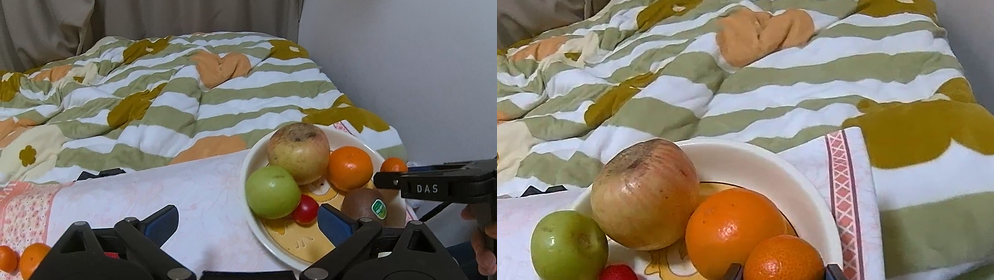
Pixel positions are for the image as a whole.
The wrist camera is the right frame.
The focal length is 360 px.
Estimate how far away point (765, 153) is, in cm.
23.6
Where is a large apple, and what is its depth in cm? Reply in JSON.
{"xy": [645, 194], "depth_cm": 19.4}
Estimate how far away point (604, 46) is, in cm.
89.5
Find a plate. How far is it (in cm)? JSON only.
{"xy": [815, 199], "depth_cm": 20.7}
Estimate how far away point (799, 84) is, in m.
0.64
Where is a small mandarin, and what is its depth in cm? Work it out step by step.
Location: (783, 276)
Opposite edges: (743, 277), (824, 277)
Apparent size = 824 − 743 = 81 px
Real size ≈ 2.9 cm
Depth = focal length × real size ÷ apparent size = 360 × 2.9 ÷ 81 = 12.9 cm
